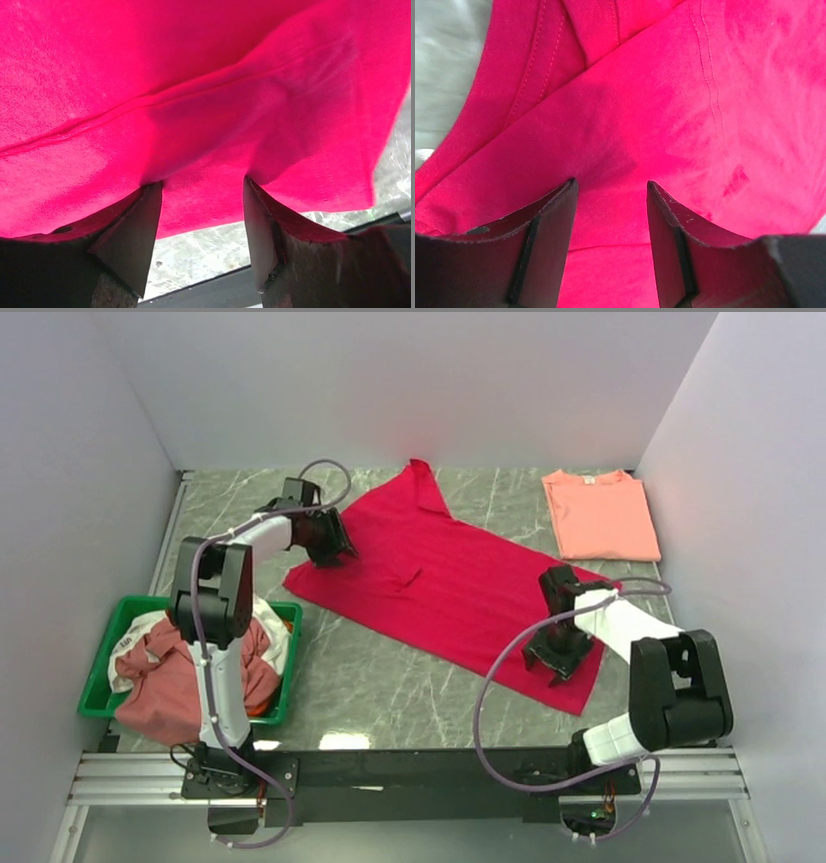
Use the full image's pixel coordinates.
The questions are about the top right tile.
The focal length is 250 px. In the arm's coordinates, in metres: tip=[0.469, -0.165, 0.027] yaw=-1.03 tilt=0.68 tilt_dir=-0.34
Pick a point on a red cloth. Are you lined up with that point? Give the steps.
Red cloth: at (672, 96)
Going straight down, the gripper lands at: (605, 181)
Offset right in the picture ≈ 0.048 m
Offset up in the picture ≈ 0.046 m
Picture right, in the arm's axes = (cos(yaw), sin(yaw)) = (cos(-1.03), sin(-1.03)) = (0.515, -0.857)
Picture up, in the arm's axes = (-sin(yaw), cos(yaw)) = (0.857, 0.515)
Move = offset right × picture right + offset up × picture up = 0.048 × (0.515, -0.857) + 0.046 × (0.857, 0.515) = (0.064, -0.017) m
Target = tip + move = (0.469, -0.165) + (0.064, -0.017) = (0.533, -0.182) m
Length of the move = √(0.064² + (-0.017)²) = 0.066 m
Lined up (within 0.02 m)? 0.066 ≥ 0.02, so no
